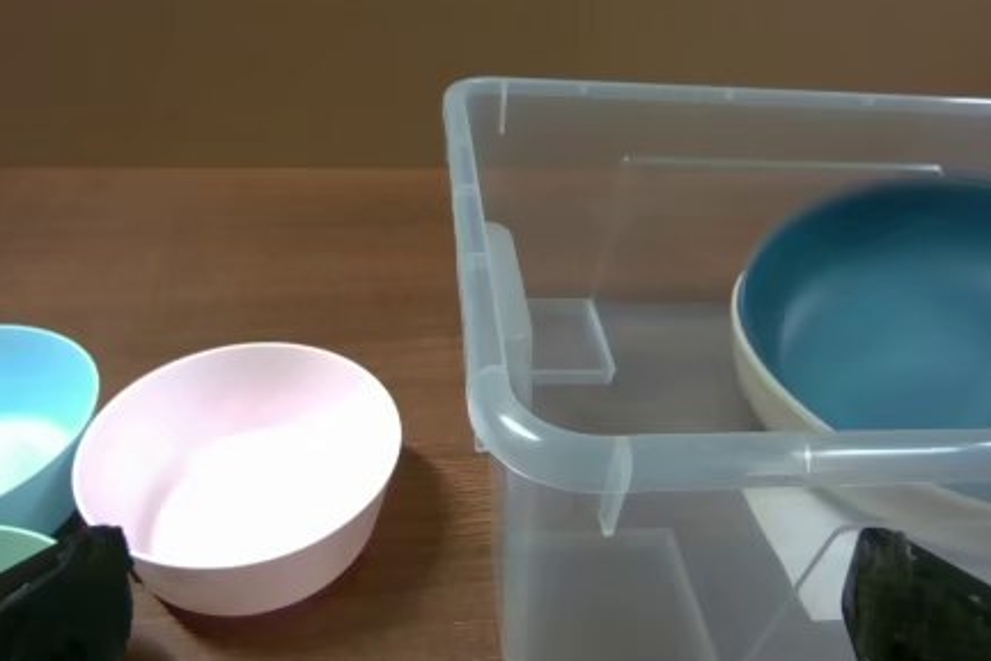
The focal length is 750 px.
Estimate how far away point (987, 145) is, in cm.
41.7
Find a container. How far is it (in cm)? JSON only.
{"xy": [677, 535], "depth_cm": 19.0}
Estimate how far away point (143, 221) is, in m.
0.515
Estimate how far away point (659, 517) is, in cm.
18.5
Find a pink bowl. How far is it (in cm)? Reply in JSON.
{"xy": [239, 450], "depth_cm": 33.0}
